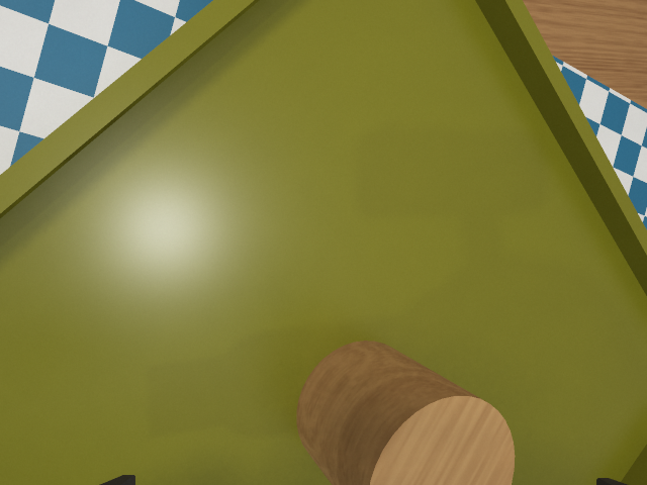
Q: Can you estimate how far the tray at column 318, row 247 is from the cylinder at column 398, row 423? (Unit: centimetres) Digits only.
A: 6.8
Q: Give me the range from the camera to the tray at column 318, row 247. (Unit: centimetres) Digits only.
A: 17.8
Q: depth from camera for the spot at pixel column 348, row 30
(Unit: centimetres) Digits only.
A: 17.4
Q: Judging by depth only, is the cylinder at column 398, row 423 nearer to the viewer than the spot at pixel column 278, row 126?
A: yes
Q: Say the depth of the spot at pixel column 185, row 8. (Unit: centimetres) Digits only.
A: 15.5
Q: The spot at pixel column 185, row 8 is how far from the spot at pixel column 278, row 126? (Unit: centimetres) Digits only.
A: 4.6
